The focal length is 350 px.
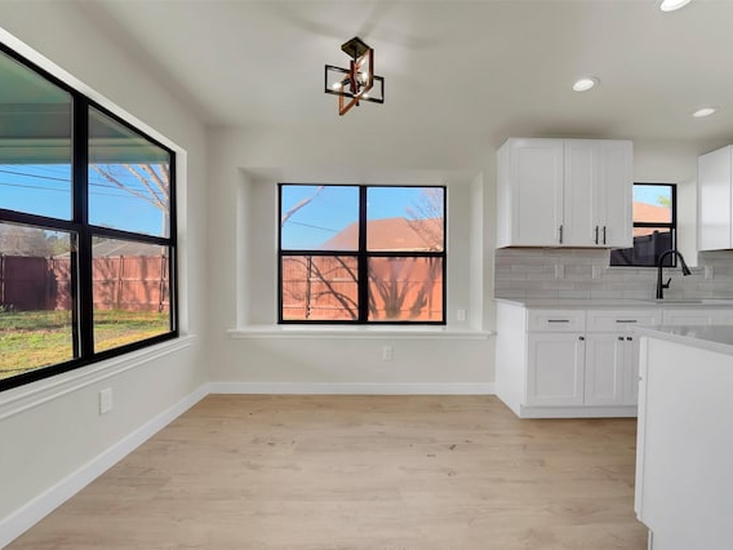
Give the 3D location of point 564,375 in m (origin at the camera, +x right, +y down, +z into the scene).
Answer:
(1.54, 0.77, 2.65)

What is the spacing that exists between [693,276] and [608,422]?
181 centimetres

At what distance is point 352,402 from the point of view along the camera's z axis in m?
3.00

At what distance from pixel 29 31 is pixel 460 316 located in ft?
11.2

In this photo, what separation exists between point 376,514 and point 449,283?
2.29 m

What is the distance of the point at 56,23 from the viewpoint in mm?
1640

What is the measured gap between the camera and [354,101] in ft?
5.99

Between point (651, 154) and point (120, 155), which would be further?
point (651, 154)

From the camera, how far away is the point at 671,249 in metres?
3.20

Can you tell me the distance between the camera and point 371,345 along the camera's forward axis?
321cm

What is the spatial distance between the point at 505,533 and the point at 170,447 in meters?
2.00

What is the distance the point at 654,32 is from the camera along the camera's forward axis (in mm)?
1783

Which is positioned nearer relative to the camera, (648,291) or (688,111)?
(688,111)

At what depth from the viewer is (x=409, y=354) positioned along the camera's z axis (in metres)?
3.20

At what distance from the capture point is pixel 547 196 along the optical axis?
287 centimetres

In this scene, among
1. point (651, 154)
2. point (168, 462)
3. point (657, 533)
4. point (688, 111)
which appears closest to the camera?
point (657, 533)

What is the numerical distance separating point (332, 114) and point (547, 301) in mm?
2377

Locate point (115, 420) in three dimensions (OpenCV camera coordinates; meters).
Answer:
(-1.46, 0.85, 2.07)

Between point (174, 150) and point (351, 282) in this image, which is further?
point (351, 282)

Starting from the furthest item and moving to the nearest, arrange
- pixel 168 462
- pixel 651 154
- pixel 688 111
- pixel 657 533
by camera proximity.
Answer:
pixel 651 154
pixel 688 111
pixel 168 462
pixel 657 533

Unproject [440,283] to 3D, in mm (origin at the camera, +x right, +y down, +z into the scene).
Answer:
(784, 87, 3616)

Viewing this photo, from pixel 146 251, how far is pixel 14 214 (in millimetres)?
954

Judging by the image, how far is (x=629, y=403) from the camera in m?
2.66
